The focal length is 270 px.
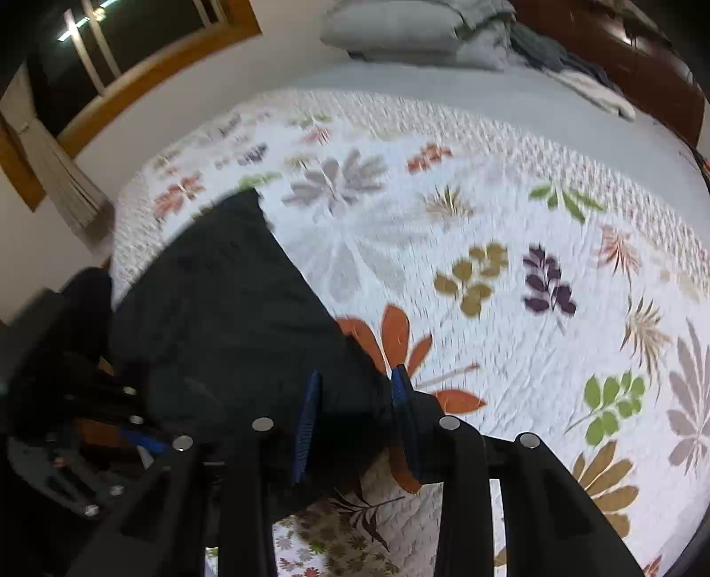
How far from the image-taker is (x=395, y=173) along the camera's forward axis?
39.1 cm

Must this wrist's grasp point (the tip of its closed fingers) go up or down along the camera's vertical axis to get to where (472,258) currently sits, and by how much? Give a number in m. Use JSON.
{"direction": "up", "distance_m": 0.081}

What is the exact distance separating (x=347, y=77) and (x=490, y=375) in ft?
3.488

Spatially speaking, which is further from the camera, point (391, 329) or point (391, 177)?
point (391, 177)

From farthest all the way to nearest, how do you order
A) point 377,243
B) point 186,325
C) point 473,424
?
point 377,243 → point 186,325 → point 473,424

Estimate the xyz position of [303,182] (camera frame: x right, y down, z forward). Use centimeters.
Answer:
(-8.5, -20.4, 42.9)

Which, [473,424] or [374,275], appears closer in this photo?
[473,424]

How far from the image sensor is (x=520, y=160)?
0.348 meters

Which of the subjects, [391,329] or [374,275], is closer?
[391,329]

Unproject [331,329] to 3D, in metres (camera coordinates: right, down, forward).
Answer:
(-0.019, 0.024, 0.233)

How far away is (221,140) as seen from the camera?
2.104 ft

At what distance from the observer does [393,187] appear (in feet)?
1.205

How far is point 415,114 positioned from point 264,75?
4.388ft

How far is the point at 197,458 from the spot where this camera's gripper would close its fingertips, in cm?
8.4

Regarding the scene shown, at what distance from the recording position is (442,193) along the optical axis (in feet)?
1.100

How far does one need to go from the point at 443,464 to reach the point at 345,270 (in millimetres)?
239

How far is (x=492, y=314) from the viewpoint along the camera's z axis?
223 millimetres

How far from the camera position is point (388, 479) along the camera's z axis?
6.68 inches

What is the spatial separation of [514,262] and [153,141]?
1.660 m

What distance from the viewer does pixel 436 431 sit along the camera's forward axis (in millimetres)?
73

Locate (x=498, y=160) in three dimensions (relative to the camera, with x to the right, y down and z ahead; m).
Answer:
(0.236, -0.232, 0.358)

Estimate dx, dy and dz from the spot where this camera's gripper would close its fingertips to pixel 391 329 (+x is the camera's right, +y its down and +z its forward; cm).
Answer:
(3.2, -1.2, 10.7)

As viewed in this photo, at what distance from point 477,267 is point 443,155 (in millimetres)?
255

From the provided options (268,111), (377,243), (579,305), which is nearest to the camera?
(579,305)

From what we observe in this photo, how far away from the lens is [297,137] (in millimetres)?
540

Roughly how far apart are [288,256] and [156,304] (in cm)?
18.3

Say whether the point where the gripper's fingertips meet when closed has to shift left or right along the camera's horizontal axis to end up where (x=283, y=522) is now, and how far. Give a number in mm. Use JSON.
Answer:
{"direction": "left", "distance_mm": 58}
